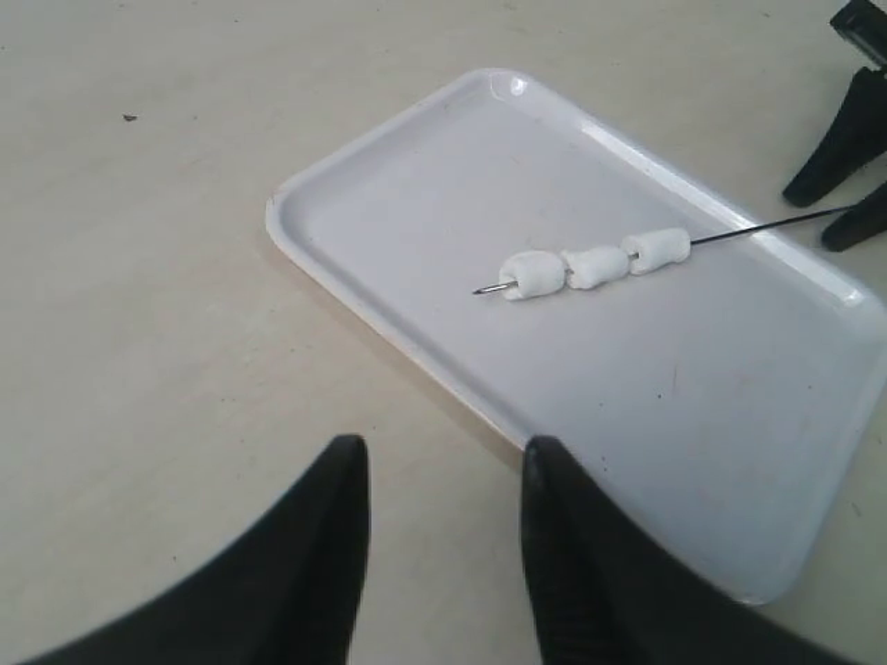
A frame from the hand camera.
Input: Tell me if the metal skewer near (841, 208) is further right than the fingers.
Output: yes
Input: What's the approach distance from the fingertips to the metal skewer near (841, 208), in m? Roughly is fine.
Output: 0.27 m
